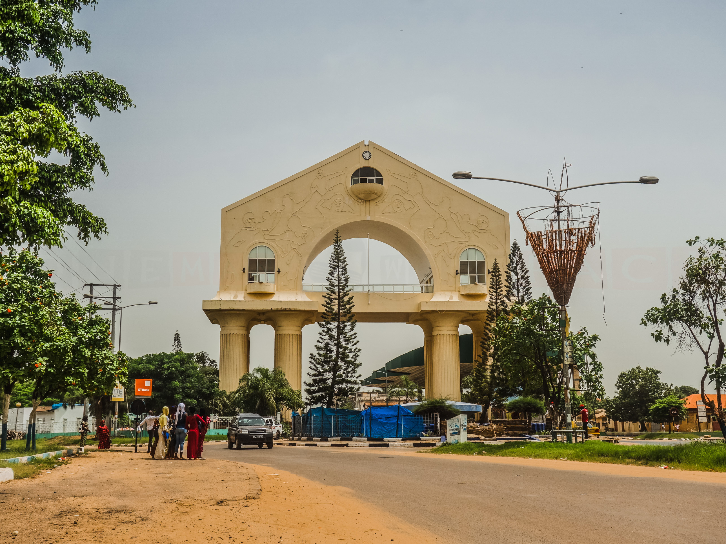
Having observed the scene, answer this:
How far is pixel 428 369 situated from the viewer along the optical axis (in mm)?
44825

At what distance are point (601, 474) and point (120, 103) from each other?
1312 centimetres

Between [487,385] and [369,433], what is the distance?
12.5m

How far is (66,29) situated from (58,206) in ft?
13.3

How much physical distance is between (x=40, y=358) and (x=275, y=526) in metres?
12.6

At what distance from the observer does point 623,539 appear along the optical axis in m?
5.81

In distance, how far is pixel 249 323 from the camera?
44.2m

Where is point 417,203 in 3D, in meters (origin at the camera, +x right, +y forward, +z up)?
(3.53, 43.56, 4.46)

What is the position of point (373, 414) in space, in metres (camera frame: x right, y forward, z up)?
(0.48, 30.87, -6.52)

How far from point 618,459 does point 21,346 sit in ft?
45.9

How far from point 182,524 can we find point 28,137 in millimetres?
4813

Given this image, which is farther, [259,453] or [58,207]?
[259,453]

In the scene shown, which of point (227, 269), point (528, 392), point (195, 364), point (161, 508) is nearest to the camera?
point (161, 508)

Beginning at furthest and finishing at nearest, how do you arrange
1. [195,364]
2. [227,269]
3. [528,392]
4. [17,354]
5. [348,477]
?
[195,364], [227,269], [528,392], [17,354], [348,477]

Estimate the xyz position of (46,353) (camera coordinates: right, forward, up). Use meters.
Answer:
(-8.08, 17.46, -2.08)

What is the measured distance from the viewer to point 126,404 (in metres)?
35.1

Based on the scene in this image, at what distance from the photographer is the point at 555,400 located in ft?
70.8

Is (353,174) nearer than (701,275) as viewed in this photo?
No

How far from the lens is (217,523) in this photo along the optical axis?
6.94 metres

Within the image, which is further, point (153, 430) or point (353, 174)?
point (353, 174)

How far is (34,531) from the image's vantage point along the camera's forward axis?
6158 mm

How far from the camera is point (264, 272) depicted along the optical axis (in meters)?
42.4

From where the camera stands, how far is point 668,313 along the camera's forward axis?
66.4 ft
